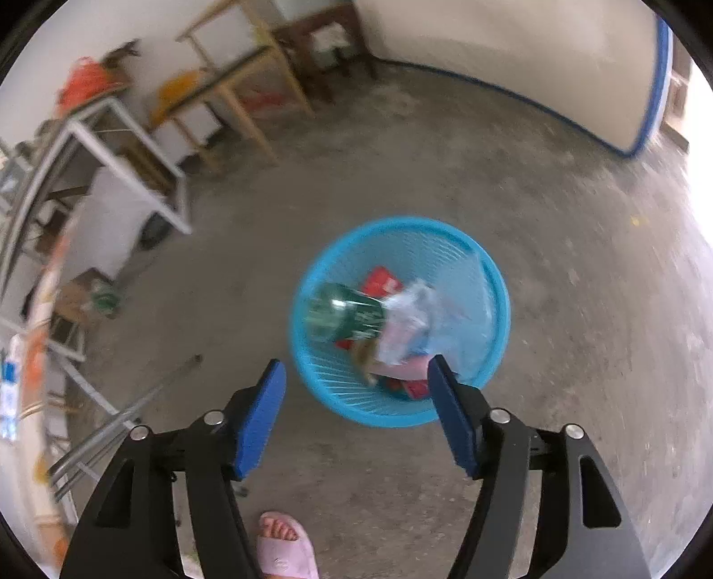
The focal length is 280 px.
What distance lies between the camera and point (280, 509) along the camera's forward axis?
1.337 ft

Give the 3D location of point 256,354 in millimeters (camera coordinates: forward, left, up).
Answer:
(584, 226, -146)

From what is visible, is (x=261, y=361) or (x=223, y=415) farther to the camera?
(x=261, y=361)

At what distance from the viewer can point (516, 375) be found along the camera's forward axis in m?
0.401

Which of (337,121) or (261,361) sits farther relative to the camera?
(337,121)

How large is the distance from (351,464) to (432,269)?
1.176 ft

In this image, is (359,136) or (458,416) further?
(359,136)

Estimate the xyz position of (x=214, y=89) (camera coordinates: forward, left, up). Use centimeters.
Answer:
(61.0, 43.6, 62.4)

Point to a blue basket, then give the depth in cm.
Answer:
(492,286), 27.8 cm

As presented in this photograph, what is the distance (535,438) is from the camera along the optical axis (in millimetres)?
65

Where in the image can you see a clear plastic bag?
(416, 313)

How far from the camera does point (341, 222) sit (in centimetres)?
67.1

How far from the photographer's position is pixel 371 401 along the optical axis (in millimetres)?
305

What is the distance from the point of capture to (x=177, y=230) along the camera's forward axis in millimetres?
990

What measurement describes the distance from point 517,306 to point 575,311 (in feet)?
0.419

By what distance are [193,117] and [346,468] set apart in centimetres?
176.1

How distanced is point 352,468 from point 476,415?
441mm

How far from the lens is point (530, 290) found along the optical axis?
17.83 inches

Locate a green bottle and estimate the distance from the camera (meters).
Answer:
(344,313), 0.293 meters

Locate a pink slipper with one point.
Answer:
[286, 551]

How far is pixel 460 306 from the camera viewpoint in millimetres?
307
